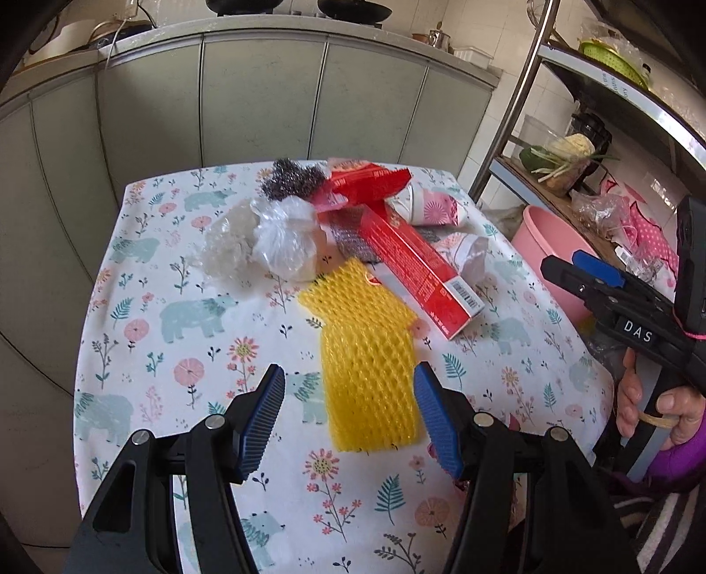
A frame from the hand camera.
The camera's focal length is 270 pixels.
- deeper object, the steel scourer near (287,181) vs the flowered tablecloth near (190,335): the steel scourer
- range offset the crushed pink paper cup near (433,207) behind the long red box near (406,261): 7.2cm
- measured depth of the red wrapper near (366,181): 20.4cm
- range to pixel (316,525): 11.4cm
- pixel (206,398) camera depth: 15.0cm
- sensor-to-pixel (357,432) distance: 13.9cm
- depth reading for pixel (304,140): 86.3cm
